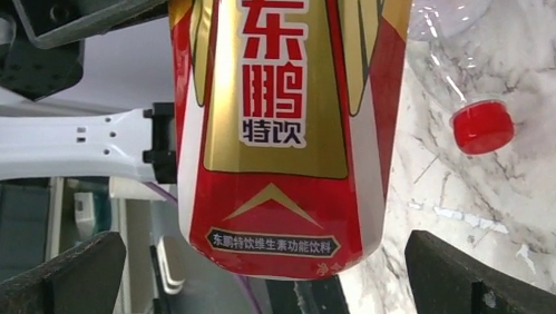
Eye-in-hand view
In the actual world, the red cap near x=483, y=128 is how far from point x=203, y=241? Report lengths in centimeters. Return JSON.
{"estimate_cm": 18.7}
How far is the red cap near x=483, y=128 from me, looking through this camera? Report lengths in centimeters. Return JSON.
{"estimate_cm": 26.7}
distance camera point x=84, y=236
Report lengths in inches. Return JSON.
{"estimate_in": 88.0}
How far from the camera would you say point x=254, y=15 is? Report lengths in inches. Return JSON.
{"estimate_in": 4.4}
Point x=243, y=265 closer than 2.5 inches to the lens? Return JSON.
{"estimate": false}
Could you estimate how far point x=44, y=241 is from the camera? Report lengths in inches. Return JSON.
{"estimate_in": 85.2}
